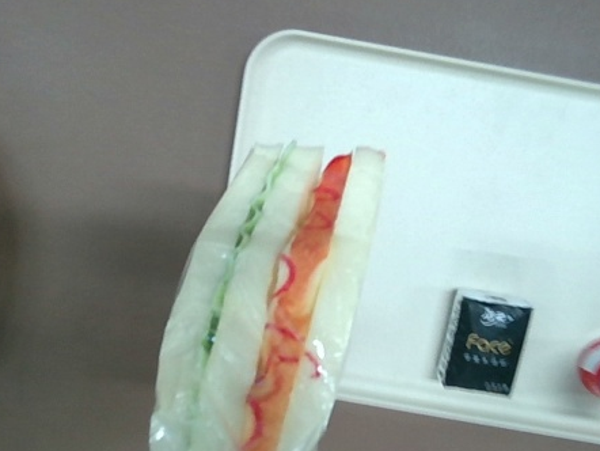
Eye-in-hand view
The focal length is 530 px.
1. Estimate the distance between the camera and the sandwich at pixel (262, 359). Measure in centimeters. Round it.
12
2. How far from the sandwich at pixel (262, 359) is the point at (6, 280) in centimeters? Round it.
38
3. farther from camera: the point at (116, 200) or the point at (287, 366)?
point at (116, 200)
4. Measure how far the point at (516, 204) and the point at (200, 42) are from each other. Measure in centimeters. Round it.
26
